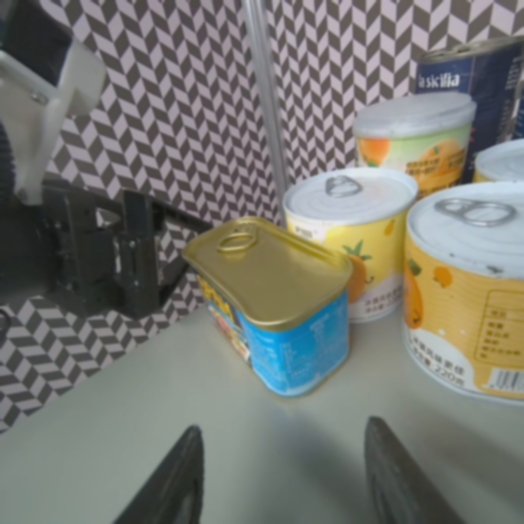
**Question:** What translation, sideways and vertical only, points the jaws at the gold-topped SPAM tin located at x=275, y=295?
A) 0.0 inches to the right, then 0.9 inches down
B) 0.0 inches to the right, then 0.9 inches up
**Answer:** B

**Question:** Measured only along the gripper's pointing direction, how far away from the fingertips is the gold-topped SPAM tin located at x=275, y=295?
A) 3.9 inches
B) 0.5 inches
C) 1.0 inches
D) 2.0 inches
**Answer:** D

